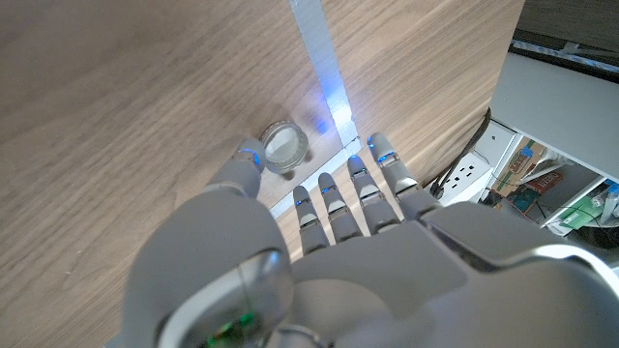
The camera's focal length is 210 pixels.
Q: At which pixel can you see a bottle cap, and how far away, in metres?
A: <285, 145>, 0.176 metres
